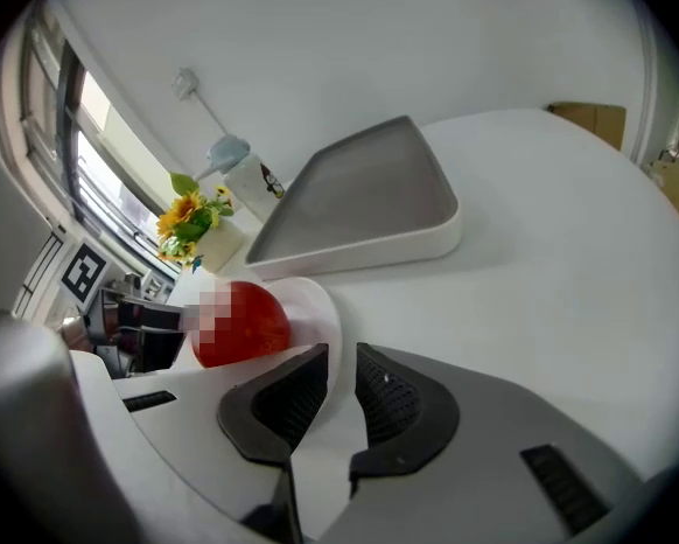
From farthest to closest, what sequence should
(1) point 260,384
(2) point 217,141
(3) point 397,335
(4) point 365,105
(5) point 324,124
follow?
(5) point 324,124
(4) point 365,105
(2) point 217,141
(3) point 397,335
(1) point 260,384

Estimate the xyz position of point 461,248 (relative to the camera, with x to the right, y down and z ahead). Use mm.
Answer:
(97, -18, 123)

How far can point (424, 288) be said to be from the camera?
0.123 meters

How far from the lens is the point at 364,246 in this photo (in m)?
0.132

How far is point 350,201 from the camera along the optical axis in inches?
8.65

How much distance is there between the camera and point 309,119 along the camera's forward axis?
41.7 centimetres

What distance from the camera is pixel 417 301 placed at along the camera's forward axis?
12.0 cm

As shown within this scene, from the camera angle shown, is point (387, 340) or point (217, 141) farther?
point (217, 141)

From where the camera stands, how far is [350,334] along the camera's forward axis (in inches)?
5.22

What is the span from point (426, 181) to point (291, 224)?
0.649 feet

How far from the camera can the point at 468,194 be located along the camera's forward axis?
0.482ft

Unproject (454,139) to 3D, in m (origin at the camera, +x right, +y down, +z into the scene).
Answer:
(0.193, -0.216, 0.216)

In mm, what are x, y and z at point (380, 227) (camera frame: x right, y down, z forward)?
(41, -44, 169)

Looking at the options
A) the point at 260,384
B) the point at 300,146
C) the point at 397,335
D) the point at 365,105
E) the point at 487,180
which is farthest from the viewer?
the point at 300,146

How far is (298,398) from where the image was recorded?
0.253 feet

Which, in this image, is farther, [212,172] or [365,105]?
[365,105]

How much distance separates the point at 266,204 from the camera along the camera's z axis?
29.8 cm

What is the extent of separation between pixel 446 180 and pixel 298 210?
0.728 ft

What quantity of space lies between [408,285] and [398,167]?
0.572ft

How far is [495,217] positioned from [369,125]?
1.606 feet

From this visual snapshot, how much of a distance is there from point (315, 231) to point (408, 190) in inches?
4.81

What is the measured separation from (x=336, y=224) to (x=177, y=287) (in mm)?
622

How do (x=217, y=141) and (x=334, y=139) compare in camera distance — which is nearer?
(x=217, y=141)
